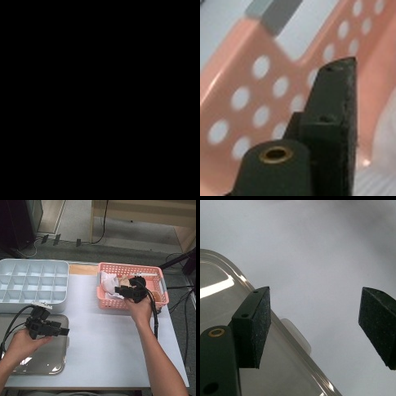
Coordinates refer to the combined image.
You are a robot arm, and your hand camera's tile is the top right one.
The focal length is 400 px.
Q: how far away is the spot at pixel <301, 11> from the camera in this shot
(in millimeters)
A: 274 mm
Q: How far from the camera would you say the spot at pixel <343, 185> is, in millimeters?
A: 80 mm
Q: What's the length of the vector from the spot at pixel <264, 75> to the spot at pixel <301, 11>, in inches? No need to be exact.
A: 5 in
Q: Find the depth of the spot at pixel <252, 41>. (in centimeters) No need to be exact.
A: 16 cm
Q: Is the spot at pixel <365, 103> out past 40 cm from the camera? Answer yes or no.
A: No
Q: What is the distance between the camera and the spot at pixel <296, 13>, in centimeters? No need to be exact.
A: 27 cm
